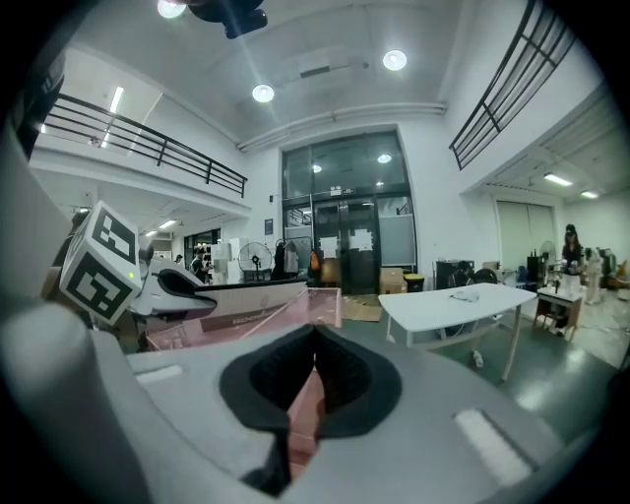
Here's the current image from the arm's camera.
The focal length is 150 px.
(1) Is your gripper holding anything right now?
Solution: No, the gripper doesn't appear to be holding any object.
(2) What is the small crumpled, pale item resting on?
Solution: It is resting on top of the white table on the right.
(3) Can you tell how far the point at <314, 270> is from the camera? Round it. Don't use digits.
Solution: Three hundred fifty centimetres
(4) Kindly provide the distance between the point at <240, 146> and the spot at <246, 294>. Round it. Don't use digits.
Solution: Five hundred forty centimetres
(5) Is the point at <398, 186> more than 600 centimetres from where the picture was taken?
Solution: No
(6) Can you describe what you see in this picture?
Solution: A fisheye view past your gripper shows a tall indoor workspace with railed balconies, dark glass doors at the back, a white table, a pink bin-like object, a cube with black-and-white markers, and a person standing on the right.
